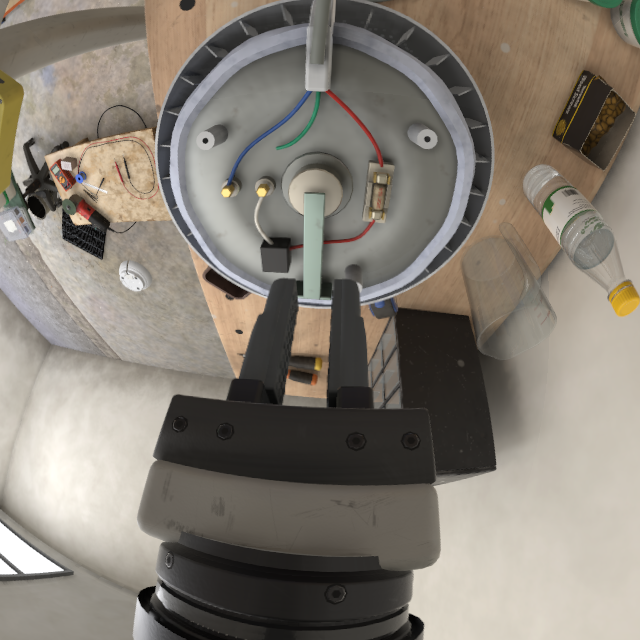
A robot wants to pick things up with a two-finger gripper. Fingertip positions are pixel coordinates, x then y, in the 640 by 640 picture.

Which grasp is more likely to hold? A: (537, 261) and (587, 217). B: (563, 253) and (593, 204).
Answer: B

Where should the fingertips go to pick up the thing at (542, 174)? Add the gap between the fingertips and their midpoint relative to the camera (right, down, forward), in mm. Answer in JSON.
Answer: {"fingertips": [[557, 253], [604, 208]], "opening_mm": 83, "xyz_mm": [290, -98, 222]}

